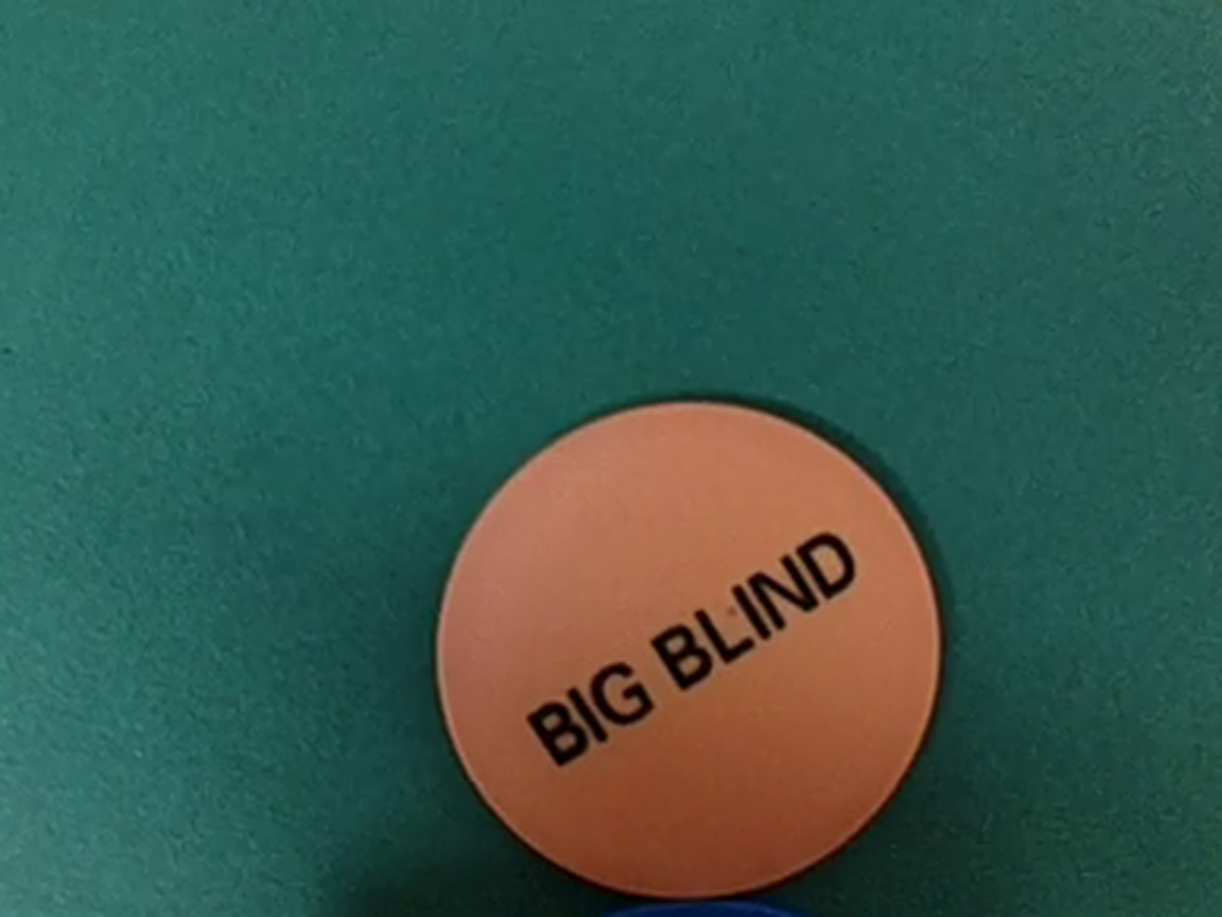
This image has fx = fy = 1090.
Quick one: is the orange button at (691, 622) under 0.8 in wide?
No
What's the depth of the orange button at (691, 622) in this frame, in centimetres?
~10.3 cm
